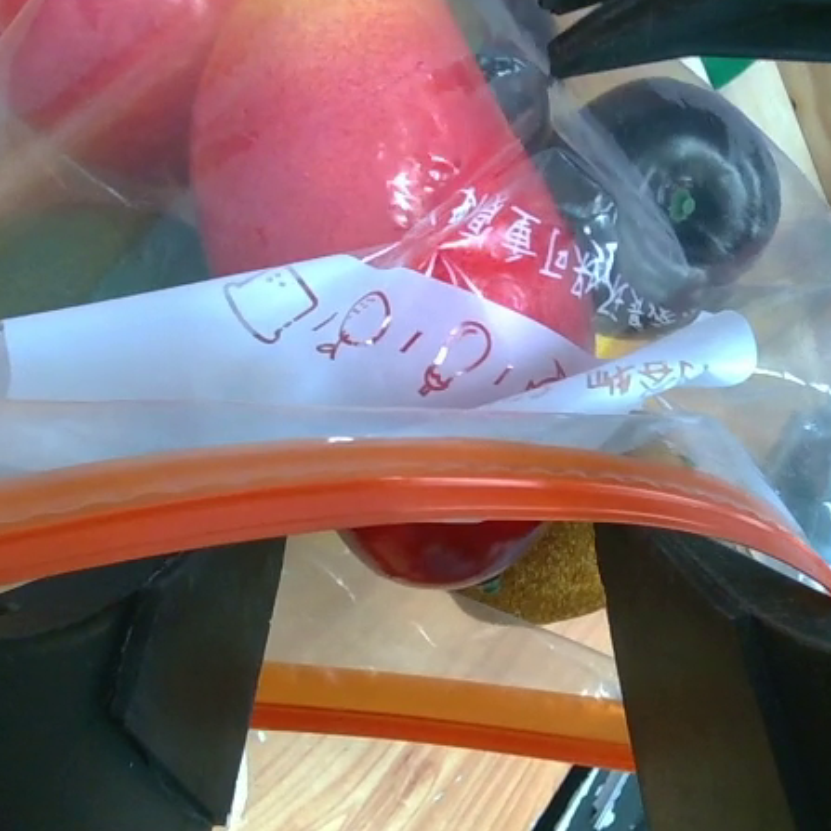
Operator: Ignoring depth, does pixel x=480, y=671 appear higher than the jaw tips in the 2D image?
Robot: no
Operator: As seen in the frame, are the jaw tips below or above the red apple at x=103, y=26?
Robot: below
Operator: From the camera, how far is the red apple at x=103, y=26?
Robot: 15 cm
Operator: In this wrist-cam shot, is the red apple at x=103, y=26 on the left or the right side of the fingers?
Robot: left
